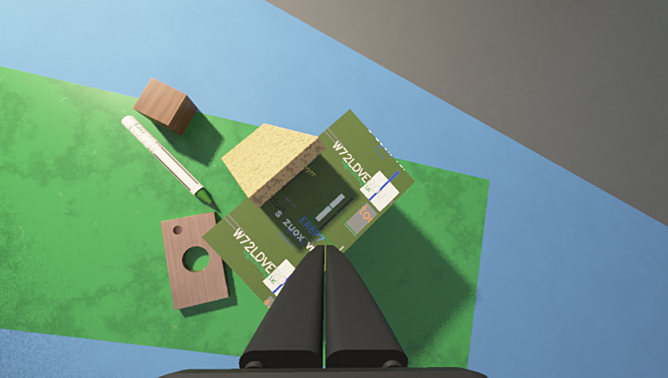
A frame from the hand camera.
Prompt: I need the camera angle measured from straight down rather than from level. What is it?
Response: roughly 11°

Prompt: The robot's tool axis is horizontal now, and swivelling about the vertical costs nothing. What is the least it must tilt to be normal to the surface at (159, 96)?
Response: roughly 90°

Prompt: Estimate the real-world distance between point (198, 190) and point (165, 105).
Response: roughly 8 cm

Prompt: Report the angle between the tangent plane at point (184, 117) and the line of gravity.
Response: roughly 0°

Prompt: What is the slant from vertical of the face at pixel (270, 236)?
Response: roughly 90°

